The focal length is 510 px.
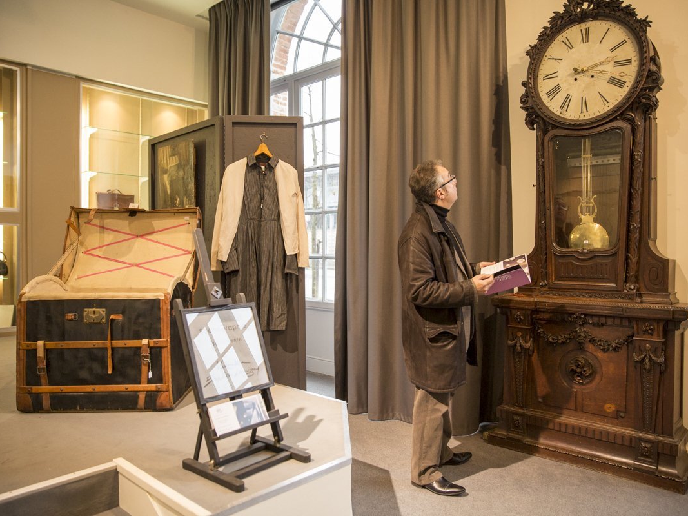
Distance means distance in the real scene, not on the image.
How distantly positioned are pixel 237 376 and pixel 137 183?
12.9ft

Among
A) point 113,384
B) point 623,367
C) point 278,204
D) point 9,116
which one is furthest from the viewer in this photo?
point 9,116

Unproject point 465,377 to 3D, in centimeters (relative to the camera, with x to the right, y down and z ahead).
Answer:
(52, 51, 219)

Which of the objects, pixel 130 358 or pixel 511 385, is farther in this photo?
pixel 511 385

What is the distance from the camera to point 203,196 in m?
3.63

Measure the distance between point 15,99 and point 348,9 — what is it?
2.72 m

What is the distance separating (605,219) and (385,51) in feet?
5.80

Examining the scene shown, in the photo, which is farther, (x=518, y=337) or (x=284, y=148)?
(x=284, y=148)

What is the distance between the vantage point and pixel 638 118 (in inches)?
93.4

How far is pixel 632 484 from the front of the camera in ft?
7.50

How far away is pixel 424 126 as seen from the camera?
3.20 meters

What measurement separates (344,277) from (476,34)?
5.77 feet

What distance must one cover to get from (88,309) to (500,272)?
66.1 inches

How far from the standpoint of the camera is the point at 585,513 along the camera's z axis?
2038 millimetres

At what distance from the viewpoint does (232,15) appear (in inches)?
185

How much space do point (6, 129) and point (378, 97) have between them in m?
2.97

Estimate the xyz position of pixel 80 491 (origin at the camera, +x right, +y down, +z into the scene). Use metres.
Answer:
(-0.74, 0.66, 1.45)

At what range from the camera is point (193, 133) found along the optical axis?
3636 mm

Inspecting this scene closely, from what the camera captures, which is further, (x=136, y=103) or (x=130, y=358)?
(x=136, y=103)

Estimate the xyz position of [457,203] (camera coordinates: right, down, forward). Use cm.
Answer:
(67, -32, 303)

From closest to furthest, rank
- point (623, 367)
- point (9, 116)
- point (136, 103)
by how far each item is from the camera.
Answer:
point (623, 367) < point (9, 116) < point (136, 103)

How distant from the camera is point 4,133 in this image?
4038 millimetres

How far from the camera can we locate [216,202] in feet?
11.1
